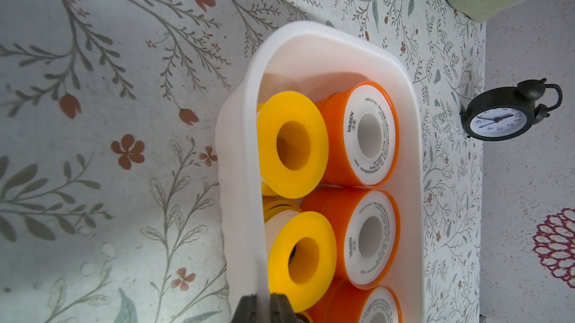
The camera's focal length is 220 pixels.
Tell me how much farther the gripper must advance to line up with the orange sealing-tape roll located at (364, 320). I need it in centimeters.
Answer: 3.6cm
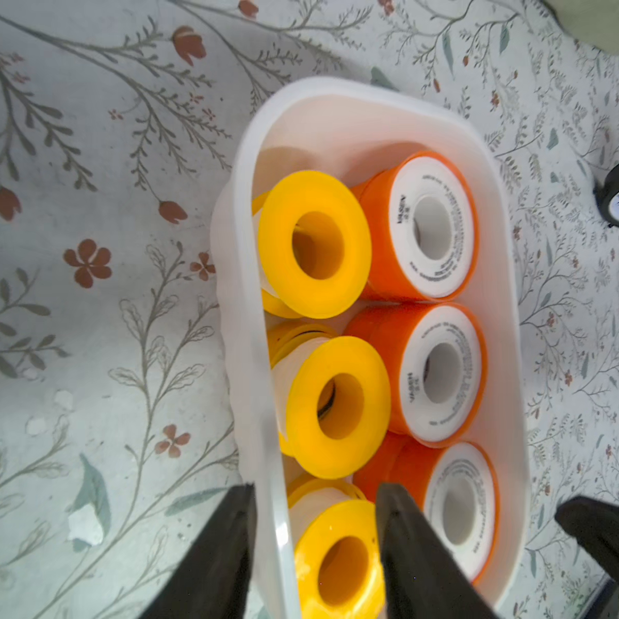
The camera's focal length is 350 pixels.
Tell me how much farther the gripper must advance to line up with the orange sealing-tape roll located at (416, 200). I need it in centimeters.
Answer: 10.7cm
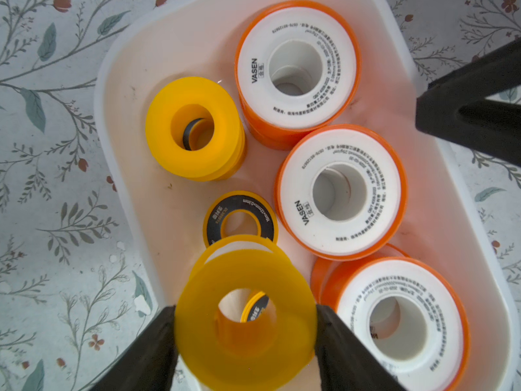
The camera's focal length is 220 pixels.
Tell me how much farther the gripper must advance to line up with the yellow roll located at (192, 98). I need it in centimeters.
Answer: 8.5cm
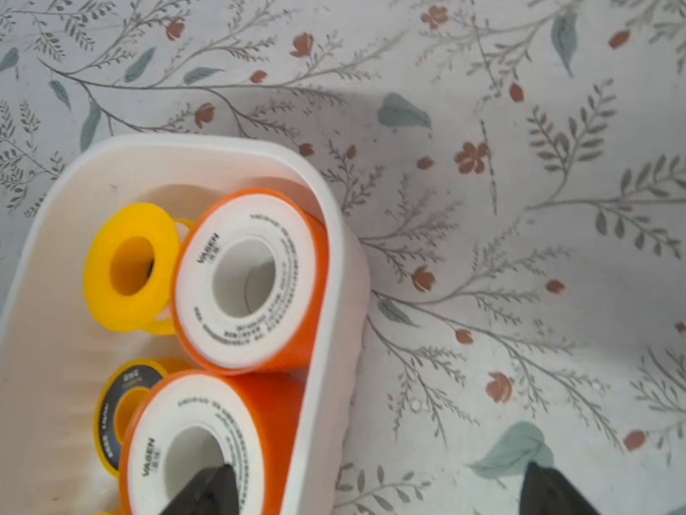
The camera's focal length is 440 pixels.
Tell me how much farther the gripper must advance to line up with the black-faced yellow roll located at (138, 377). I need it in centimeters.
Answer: 11.2cm
